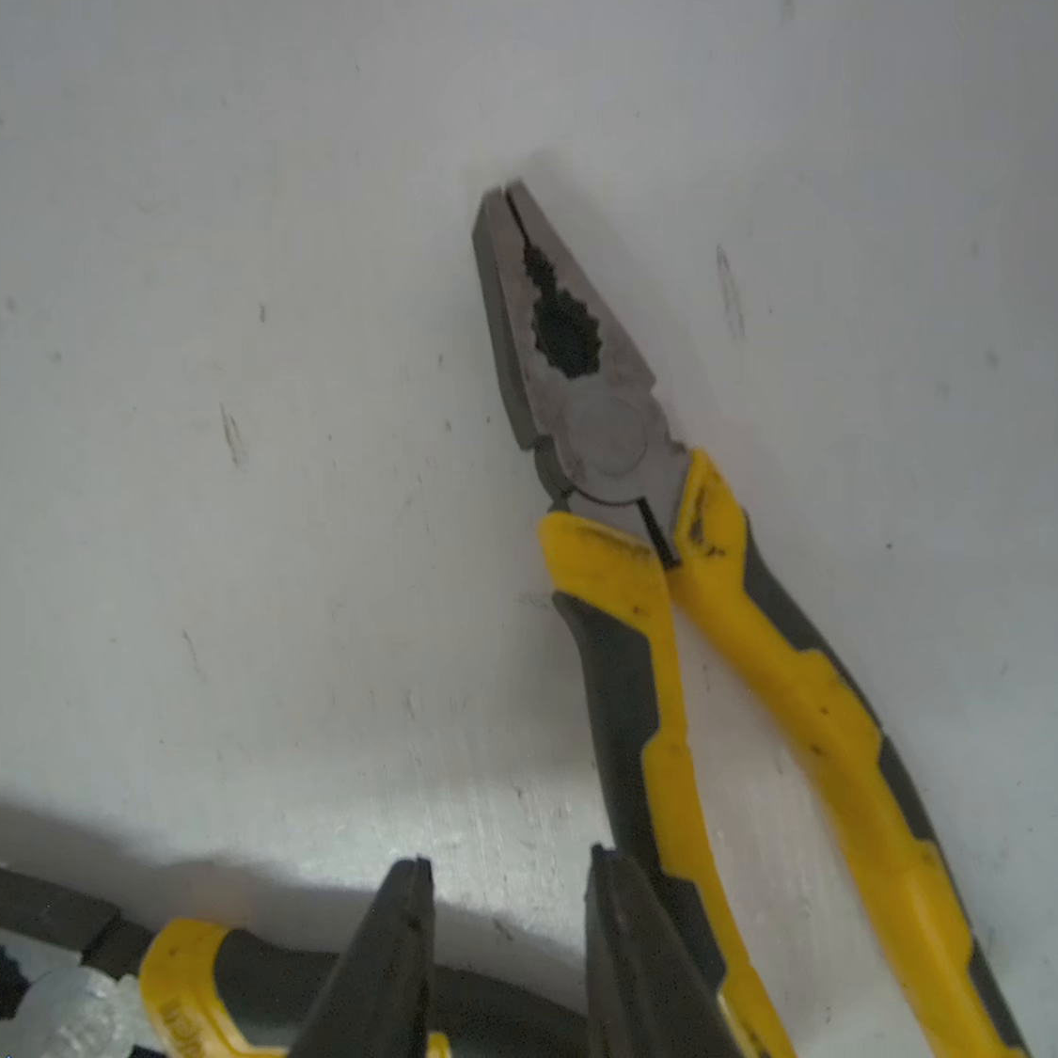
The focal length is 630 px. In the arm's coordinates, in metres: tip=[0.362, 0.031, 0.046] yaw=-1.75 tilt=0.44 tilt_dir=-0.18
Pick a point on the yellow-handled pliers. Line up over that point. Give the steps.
Yellow-handled pliers: at (644, 530)
Spot straight below the gripper: (475, 774)
Gap right in the picture ≈ 0.028 m
Gap up in the picture ≈ 0.048 m
Picture right, in the arm's axes = (cos(yaw), sin(yaw)) = (cos(-1.75), sin(-1.75)) = (-0.178, -0.984)
Picture up, in the arm's axes = (-sin(yaw), cos(yaw)) = (0.984, -0.178)
Move = gap right × picture right + gap up × picture up = 0.028 × (-0.178, -0.984) + 0.048 × (0.984, -0.178) = (0.042, -0.036) m
New position = tip + move = (0.362, 0.031) + (0.042, -0.036) = (0.404, -0.005) m
Distance to move = √(0.042² + (-0.036)²) = 0.055 m
Lined up already (within 0.02 m)? 0.055 ≥ 0.02, so no
